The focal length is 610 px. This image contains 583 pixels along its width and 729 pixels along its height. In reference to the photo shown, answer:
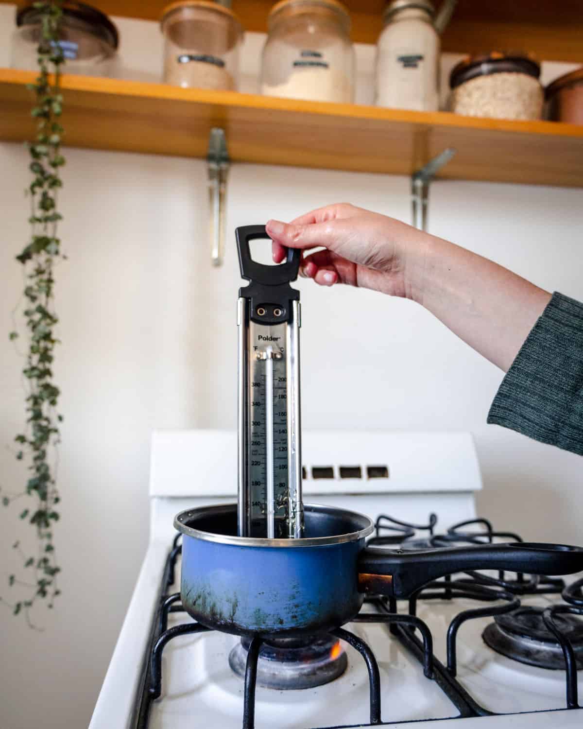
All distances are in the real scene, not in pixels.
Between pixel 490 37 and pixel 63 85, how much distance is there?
0.94 meters

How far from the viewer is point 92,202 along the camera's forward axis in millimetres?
1240

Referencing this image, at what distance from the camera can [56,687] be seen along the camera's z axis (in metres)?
1.15

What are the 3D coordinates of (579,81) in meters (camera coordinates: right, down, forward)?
(0.57, -0.56, 1.20)

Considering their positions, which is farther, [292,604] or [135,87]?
[135,87]

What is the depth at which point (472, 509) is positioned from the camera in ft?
3.58

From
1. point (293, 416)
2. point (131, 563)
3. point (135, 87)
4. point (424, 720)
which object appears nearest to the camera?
point (424, 720)

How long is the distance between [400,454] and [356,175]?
25.3 inches

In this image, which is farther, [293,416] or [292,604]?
[293,416]

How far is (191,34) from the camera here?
3.58 ft

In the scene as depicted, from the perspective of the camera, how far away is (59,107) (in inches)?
38.2

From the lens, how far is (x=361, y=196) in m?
1.35

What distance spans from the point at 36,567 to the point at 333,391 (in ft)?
2.24

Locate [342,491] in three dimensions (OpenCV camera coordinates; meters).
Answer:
(0.09, 0.21, 1.03)

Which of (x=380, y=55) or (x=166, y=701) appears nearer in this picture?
(x=166, y=701)

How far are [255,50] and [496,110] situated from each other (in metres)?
0.54

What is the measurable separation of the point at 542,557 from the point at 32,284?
1.03 meters

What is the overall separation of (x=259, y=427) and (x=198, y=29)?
34.4 inches

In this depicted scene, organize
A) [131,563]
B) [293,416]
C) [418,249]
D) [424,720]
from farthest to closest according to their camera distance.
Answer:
[131,563], [418,249], [293,416], [424,720]

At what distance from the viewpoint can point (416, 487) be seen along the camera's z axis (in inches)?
41.5

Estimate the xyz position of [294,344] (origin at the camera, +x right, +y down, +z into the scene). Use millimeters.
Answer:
(3, -18, 539)

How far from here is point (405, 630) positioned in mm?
619

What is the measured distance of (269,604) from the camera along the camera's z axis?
44 centimetres
